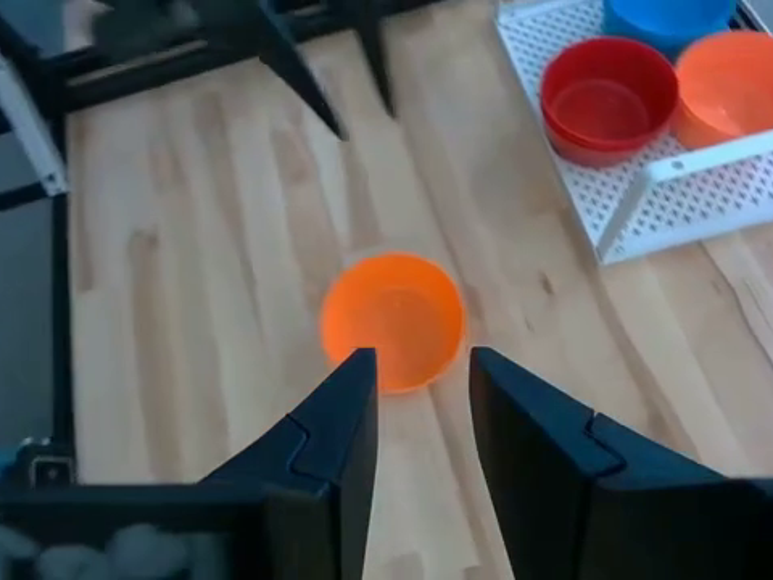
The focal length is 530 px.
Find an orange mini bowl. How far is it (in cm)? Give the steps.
Position in the image: (393, 303)
Edges: (334, 284), (456, 357)
Span in pixels = √((456 − 334)² + (357 − 284)²) = 142 px
Physical span ≈ 12.3 cm
Depth = focal length × physical span / span in pixels = 530 × 12.3 / 142 = 45.9 cm
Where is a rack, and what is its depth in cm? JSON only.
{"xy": [680, 195], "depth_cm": 48.1}
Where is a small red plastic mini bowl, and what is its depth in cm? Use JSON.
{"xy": [607, 94], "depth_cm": 51.5}
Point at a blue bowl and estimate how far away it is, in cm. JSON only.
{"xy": [665, 23], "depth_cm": 50.2}
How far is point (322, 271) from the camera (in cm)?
50.1
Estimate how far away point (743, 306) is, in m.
0.44
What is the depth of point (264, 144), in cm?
56.3
